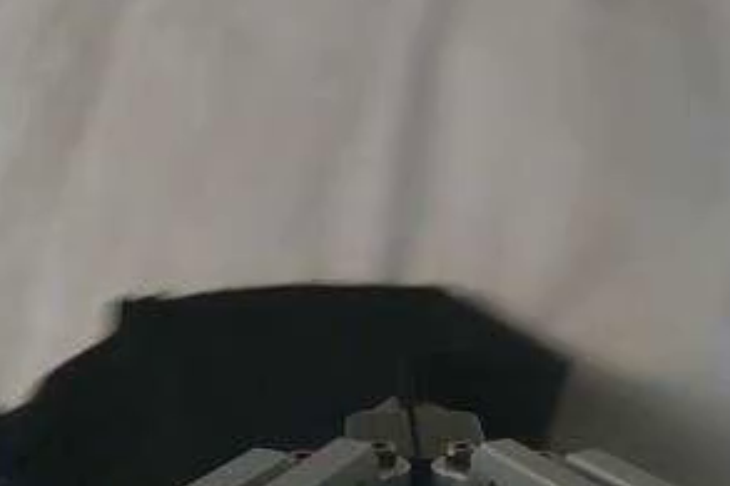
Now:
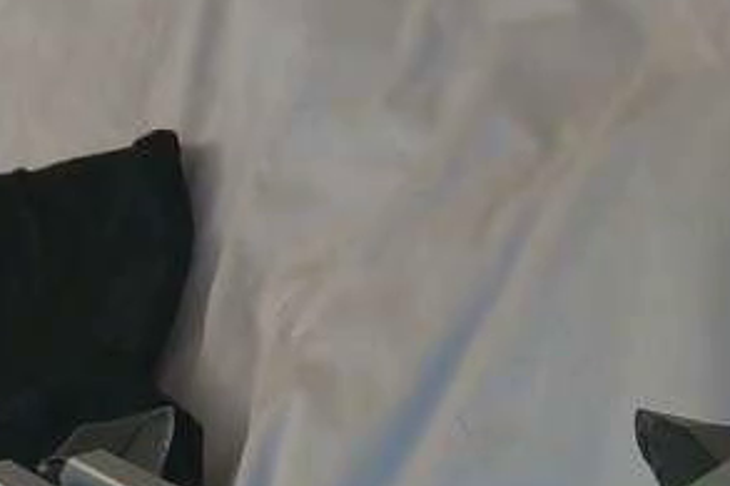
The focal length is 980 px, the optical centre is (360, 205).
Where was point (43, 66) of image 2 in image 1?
[193, 118]
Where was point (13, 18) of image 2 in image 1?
[158, 39]
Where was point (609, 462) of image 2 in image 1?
out of view
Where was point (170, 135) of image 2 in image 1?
[369, 288]
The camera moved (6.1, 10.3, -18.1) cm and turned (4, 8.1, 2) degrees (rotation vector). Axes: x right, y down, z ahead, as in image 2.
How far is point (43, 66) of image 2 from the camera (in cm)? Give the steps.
Same point in image 1: (193, 118)
Lens distortion: small
Corrected for the turn = (193, 118) rotated by (-4, -8.1, -2) degrees = (45, 193)
Disparity in y = 193 - 66 = 127 px
Pixels from centre = 193 - 205 = -12 px
Depth = (focal length * move down - pixels from centre * move ahead) / disparity = (980 * 10.3 - (-12) * (-18.1)) / 127 = (10094 - 217.2) / 127 = 9876.8 / 127 = 77.8 cm
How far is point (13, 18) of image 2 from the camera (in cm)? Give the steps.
Same point in image 1: (158, 39)
Lens distortion: small
Corrected for the turn = (158, 39) rotated by (-4, -8.1, -2) degrees = (6, 113)
Disparity in y = 113 - 18 = 95 px
Pixels from centre = 113 - 205 = -92 px
Depth = (focal length * move down - pixels from centre * move ahead) / disparity = (980 * 10.3 - (-92) * (-18.1)) / 95 = (10094 - 1665.2) / 95 = 8428.8 / 95 = 88.7 cm
